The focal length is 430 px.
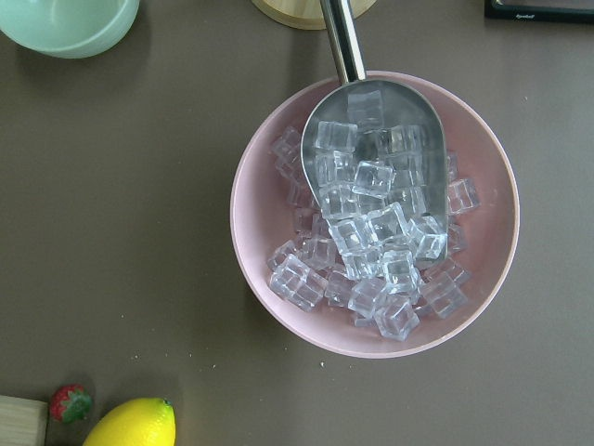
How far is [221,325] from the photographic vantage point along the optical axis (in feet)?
1.297

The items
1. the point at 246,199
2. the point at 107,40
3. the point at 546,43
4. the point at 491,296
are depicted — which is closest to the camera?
the point at 491,296

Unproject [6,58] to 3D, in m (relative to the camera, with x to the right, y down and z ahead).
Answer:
(-0.290, -0.162, 0.423)

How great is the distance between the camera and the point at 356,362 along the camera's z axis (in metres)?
0.387

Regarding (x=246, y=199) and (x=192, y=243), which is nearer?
(x=246, y=199)

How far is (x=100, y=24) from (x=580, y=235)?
0.487 metres

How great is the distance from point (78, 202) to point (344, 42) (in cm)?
29.0

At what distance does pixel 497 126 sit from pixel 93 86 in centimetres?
38.5

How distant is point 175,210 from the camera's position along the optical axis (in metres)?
0.405

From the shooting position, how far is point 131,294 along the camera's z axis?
40.2 cm

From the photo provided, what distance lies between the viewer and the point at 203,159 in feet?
1.333

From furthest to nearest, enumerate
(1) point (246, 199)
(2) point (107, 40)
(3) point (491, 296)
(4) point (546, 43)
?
(4) point (546, 43)
(2) point (107, 40)
(1) point (246, 199)
(3) point (491, 296)

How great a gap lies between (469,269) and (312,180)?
138 millimetres

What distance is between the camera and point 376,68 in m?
0.404

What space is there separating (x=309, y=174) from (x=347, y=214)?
0.040 meters

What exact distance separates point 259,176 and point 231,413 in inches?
8.62

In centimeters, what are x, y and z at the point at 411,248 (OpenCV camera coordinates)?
(8.0, 1.9, 30.3)

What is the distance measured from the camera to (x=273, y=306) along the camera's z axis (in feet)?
0.991

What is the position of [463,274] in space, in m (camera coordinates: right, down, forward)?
(0.124, 0.040, 0.323)

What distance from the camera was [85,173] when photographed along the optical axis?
0.411m

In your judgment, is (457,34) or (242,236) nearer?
(242,236)

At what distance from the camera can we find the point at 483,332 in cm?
38.3

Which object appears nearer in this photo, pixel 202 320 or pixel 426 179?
pixel 426 179
